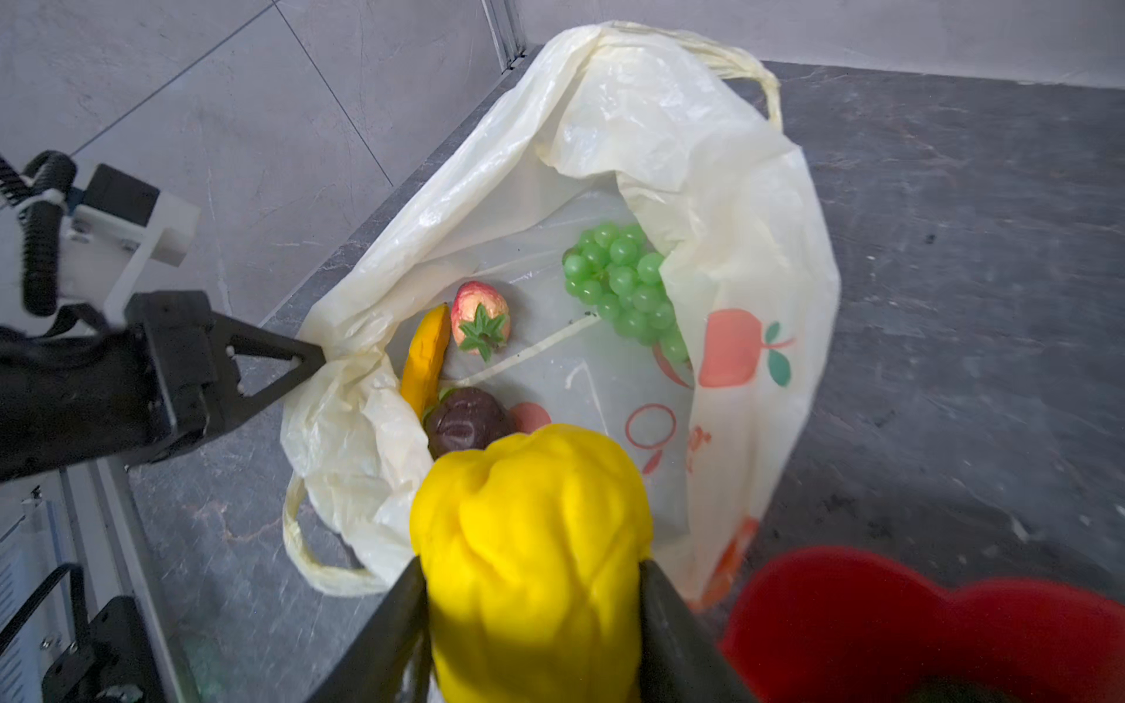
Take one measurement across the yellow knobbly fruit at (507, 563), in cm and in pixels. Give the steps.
Real size ~ 4.4 cm
Edges: (420, 563), (640, 563)
Size in the image = 640 - 420 = 220 px
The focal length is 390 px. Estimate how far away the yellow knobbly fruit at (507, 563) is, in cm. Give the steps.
Distance from the camera = focal length * real size / size in the image = 390 * 4.4 / 220 = 7.8 cm
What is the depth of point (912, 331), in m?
0.25
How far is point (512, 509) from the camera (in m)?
0.08
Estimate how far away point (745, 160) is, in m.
0.18
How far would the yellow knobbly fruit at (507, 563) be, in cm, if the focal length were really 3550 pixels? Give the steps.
Distance from the camera = focal length * real size / size in the image = 3550 * 4.4 / 220 = 71.0 cm
